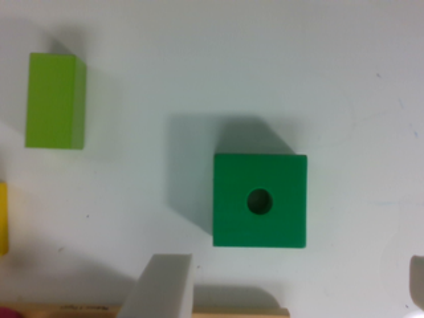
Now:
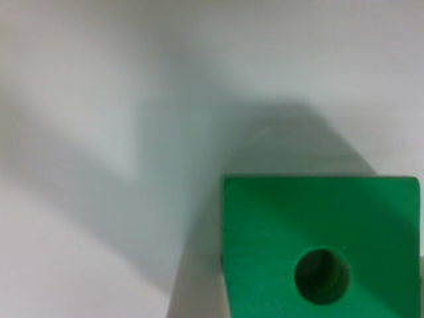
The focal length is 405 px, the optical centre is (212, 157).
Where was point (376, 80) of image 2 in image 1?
[296, 104]
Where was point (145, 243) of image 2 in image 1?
[173, 189]
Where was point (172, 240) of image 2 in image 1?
[188, 188]
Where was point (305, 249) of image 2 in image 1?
[252, 187]
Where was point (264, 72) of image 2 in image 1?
[237, 99]
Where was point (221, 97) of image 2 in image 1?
[214, 112]
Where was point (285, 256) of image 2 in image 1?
[242, 190]
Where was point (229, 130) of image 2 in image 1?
[218, 130]
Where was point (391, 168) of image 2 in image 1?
[303, 151]
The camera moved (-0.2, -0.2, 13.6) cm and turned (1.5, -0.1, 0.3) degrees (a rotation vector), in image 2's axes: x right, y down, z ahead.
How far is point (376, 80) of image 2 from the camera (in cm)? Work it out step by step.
In image 1: (296, 104)
Lens distortion: small
With the camera's turn undone = (296, 104) rotated by (-1.5, 0.1, -0.3) degrees = (296, 114)
Shift in x = 296 − 376 = -80 px
Pixels from centre = 296 − 212 = 84 px
Depth = (focal length × move right − pixels from centre × move ahead) ÷ shift = (405 × (-0.2) − 84 × 13.6) ÷ (-80) = (-81 − 1142.4) ÷ (-80) = -1223.4 ÷ (-80) = 15.3 cm
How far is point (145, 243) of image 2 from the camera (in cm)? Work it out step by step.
In image 1: (173, 189)
Lens distortion: small
With the camera's turn undone = (173, 189) rotated by (-1.5, 0.1, -0.3) degrees = (174, 200)
Shift in y = 200 − 243 = -43 px
Pixels from centre = 200 − 157 = 43 px
Depth = (focal length × move down − pixels from centre × move ahead) ÷ shift = (405 × (-0.2) − 43 × 13.6) ÷ (-43) = (-81 − 584.8) ÷ (-43) = -665.8 ÷ (-43) = 15.5 cm
